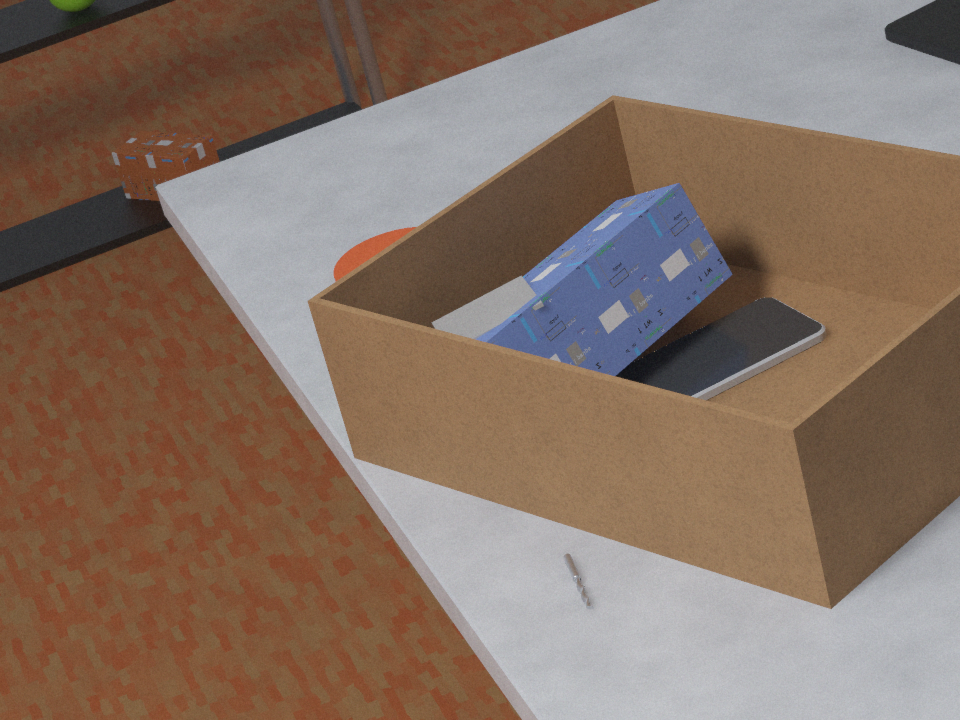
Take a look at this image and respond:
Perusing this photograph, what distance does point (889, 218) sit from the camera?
6.195 feet

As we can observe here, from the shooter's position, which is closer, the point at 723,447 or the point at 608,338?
the point at 723,447

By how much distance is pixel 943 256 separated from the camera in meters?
1.871

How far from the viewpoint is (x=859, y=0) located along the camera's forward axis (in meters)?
2.373

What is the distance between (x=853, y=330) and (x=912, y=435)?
245 millimetres

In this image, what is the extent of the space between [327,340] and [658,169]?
11.66 inches

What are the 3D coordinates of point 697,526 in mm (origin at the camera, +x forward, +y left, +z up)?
(1692, -126, -97)

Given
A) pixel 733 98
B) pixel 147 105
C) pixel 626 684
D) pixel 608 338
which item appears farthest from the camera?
pixel 147 105

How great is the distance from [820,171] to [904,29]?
0.401 metres

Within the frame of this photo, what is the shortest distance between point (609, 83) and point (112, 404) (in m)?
1.272

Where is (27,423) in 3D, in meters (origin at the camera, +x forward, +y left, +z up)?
(3.473, 0.539, -0.076)

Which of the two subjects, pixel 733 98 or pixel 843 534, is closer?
pixel 843 534

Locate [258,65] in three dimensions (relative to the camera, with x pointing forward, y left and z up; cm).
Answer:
(429.0, 32.6, 43.3)

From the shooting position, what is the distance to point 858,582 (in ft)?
5.435

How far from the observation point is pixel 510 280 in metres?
1.982

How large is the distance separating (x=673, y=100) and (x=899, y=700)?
0.832m

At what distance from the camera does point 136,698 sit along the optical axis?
2.903 metres

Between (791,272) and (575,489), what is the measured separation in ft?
0.996

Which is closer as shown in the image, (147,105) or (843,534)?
(843,534)

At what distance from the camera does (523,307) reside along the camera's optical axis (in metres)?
1.840

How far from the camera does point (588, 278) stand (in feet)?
6.110

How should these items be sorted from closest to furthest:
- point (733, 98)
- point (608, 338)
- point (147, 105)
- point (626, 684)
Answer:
point (626, 684) → point (608, 338) → point (733, 98) → point (147, 105)

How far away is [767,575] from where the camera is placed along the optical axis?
5.474 ft
